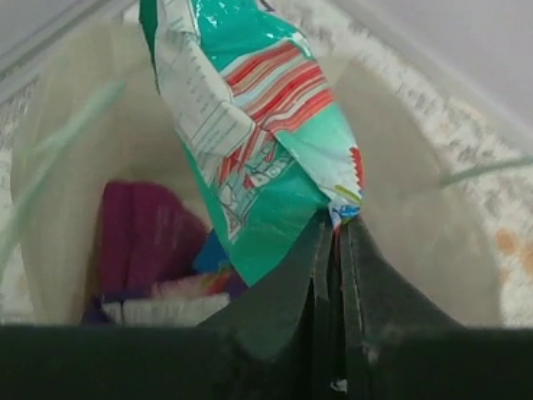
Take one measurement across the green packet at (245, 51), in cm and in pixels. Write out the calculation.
Real size ≈ 3.8 cm
Edge pixels: (158, 87), (297, 30)
Size in pixels = √((297 − 158)² + (87 − 30)²) = 150 px
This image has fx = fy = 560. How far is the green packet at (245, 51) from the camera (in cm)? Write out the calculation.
Distance = focal length × real size ÷ size in pixels = 560 × 3.8 ÷ 150 = 14.2 cm
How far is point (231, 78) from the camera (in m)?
0.14
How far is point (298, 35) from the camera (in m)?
0.14
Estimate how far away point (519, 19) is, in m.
0.57
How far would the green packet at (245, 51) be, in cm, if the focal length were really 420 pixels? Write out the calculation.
Distance = focal length × real size ÷ size in pixels = 420 × 3.8 ÷ 150 = 10.6 cm
